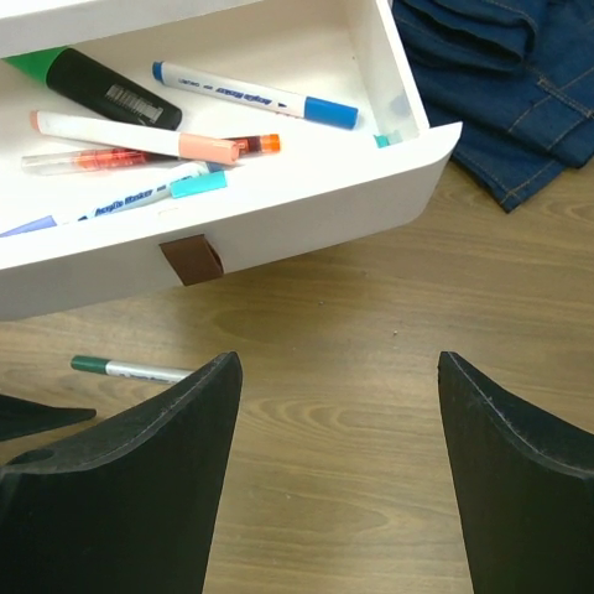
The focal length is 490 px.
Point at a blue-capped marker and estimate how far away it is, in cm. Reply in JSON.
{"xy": [178, 77], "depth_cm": 28.2}
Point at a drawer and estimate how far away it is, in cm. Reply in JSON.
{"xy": [335, 188], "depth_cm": 21.2}
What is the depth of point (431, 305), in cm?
43.0
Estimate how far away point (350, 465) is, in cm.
39.6
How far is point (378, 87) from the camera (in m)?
0.267
